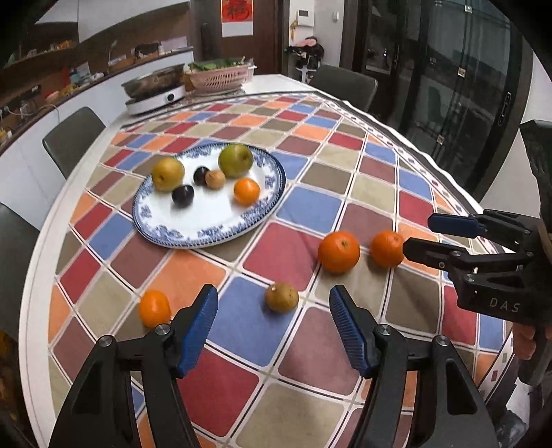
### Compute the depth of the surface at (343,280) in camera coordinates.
0.199 metres

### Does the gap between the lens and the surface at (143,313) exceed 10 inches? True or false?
false

